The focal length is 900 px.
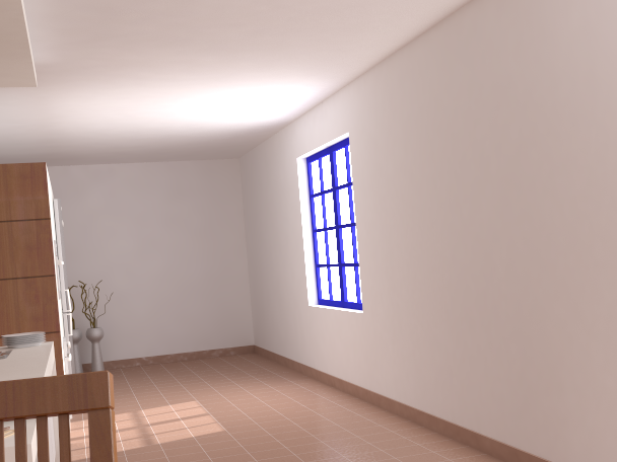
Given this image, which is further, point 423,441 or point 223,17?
point 423,441

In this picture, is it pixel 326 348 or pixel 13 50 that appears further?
pixel 326 348

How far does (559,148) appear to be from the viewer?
4035 millimetres

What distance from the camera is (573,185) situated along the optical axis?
3938 mm

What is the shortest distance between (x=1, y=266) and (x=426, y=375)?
3.03 metres

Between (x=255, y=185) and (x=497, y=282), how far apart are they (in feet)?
20.8

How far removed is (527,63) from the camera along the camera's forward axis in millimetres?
4280

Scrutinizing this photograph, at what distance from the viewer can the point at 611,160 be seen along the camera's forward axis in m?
3.64

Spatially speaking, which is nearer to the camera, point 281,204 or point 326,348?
point 326,348

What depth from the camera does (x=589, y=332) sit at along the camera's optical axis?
3.89 meters

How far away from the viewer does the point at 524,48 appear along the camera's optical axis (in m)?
4.30

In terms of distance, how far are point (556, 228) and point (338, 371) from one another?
4069 millimetres

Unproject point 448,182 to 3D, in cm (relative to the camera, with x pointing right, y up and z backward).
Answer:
(83, 29, -529)

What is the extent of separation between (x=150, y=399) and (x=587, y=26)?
5750mm

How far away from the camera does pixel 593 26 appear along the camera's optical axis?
372 centimetres

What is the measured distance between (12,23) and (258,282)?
23.0 ft

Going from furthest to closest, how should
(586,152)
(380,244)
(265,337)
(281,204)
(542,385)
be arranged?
(265,337)
(281,204)
(380,244)
(542,385)
(586,152)

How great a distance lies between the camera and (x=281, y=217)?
958 centimetres

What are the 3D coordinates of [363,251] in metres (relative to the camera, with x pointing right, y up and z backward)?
(0.43, -0.16, -6.94)

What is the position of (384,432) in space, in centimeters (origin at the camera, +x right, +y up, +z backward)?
(50, -132, -585)

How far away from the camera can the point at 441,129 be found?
210 inches

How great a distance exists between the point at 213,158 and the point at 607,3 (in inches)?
323

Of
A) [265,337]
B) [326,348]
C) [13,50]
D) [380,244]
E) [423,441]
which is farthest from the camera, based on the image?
[265,337]
